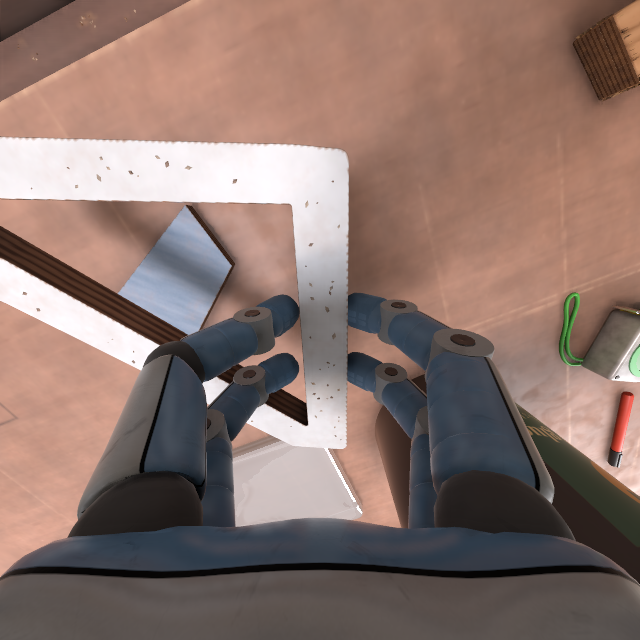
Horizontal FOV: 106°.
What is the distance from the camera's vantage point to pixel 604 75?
0.174 metres

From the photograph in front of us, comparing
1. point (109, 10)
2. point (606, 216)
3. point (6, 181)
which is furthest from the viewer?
point (606, 216)

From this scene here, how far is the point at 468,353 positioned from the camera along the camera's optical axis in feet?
0.234

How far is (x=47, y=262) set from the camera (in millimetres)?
124

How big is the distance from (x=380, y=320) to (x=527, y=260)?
220 mm

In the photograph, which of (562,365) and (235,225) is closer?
(235,225)

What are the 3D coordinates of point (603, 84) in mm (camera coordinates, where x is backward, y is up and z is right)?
(-178, 175, 211)

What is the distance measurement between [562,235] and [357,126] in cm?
21.4

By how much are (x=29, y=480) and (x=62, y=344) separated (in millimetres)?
208

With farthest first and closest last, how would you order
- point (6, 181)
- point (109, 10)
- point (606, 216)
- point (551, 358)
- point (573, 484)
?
point (551, 358) > point (606, 216) > point (109, 10) > point (573, 484) > point (6, 181)

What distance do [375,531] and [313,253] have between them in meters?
0.094

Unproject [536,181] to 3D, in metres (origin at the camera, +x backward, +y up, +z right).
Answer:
(-0.206, 0.119, 0.186)

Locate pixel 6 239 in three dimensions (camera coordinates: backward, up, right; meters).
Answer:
(-0.119, 0.040, -0.156)

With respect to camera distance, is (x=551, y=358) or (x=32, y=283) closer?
(x=32, y=283)

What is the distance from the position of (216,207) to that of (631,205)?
37.0 cm

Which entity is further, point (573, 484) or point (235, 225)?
point (235, 225)

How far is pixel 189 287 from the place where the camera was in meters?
0.208

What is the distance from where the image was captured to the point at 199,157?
0.091 m

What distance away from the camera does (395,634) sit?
0.021 m

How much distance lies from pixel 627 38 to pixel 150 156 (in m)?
0.296

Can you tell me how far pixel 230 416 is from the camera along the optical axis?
4.02 inches

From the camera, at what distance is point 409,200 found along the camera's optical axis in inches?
8.07

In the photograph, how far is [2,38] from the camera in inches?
6.47
